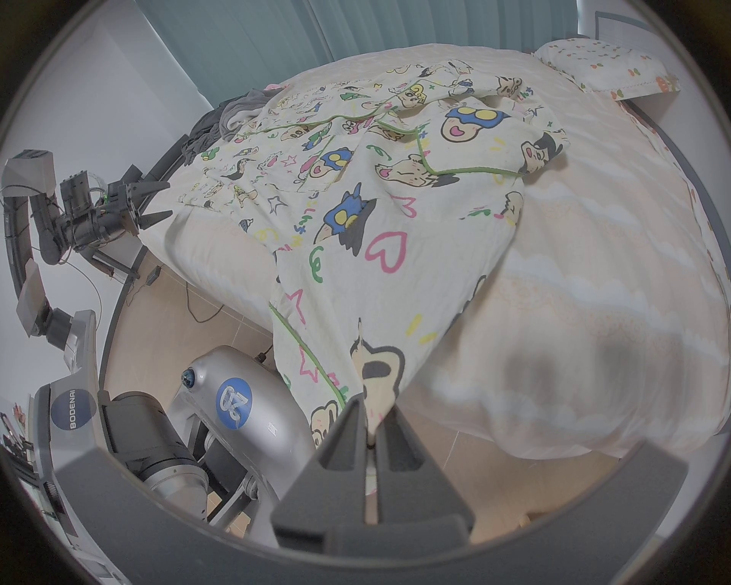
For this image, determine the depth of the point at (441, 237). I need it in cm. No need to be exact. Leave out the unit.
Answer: 12
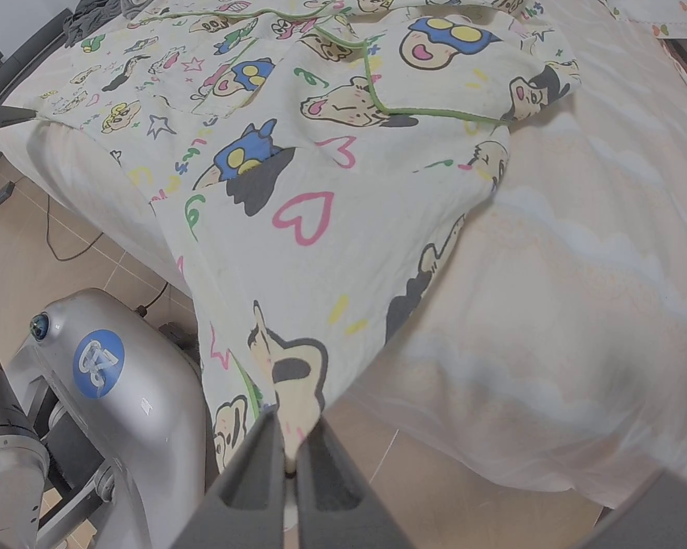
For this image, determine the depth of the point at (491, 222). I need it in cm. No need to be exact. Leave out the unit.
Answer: 11
